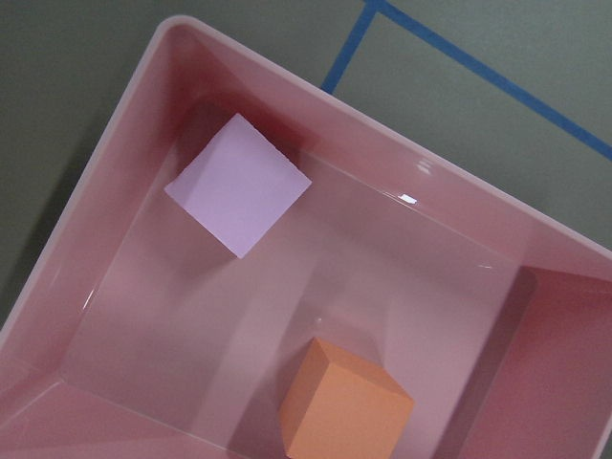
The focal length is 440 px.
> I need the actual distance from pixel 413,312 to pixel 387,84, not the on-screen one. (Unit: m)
About 0.176 m.
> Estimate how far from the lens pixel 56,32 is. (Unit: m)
About 0.305 m.
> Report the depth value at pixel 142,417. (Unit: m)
About 0.313 m.
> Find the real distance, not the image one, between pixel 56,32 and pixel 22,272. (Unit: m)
About 0.167 m.
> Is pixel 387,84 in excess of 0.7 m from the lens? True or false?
False.
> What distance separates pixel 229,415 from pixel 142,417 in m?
About 0.061 m.
